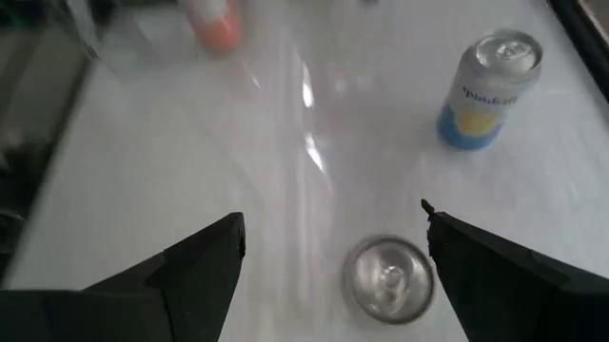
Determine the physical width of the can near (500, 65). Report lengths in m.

0.061

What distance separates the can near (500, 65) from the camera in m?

0.270

